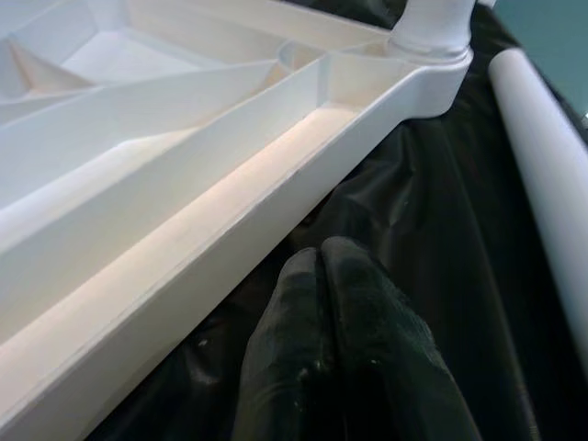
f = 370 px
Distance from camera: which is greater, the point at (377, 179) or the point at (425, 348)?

The point at (377, 179), it's more distant.

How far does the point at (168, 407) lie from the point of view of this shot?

10.2cm from the camera.

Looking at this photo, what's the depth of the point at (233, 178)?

I'd estimate 16.0cm.

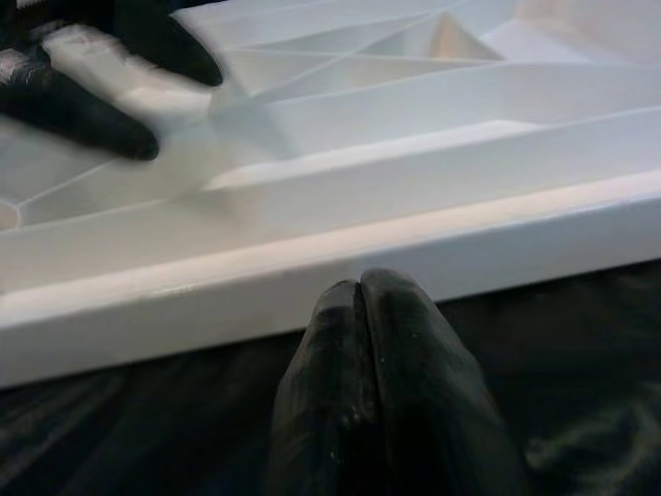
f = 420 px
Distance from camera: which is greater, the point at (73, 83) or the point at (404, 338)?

The point at (73, 83), it's more distant.

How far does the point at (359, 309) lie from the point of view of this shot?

7.8cm from the camera.

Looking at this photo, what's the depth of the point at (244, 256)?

I'd estimate 18.4cm.

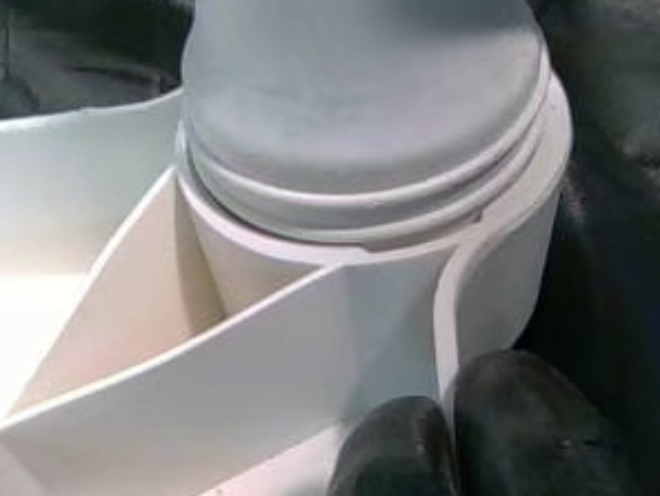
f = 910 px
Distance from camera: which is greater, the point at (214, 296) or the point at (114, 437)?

The point at (214, 296), it's more distant.

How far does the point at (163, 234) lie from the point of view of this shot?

15.5cm from the camera.

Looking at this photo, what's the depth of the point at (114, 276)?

I'd estimate 14.8cm.

